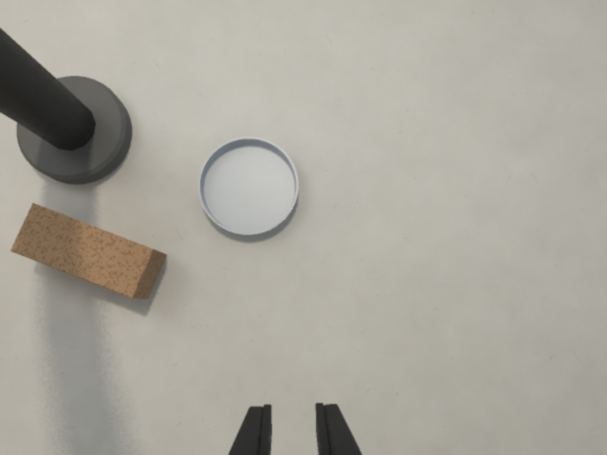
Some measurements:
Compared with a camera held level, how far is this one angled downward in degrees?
81°
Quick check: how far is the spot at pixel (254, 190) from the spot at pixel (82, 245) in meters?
0.142 metres
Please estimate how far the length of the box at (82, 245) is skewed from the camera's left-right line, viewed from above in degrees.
21°
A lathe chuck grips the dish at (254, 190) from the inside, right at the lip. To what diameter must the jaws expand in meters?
0.079 metres
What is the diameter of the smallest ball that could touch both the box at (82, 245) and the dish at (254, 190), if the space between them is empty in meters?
0.047 metres
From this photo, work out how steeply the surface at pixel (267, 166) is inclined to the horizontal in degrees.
0°
